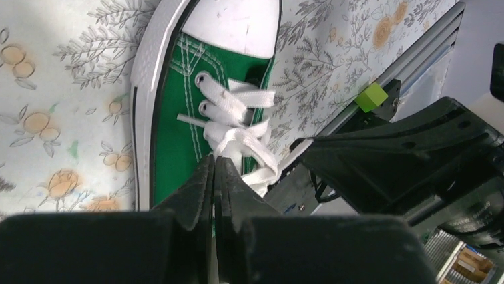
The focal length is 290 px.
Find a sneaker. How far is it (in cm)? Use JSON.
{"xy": [203, 60], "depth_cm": 16.1}
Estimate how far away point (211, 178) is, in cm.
10.9
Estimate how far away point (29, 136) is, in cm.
15.6
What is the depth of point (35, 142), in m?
0.159
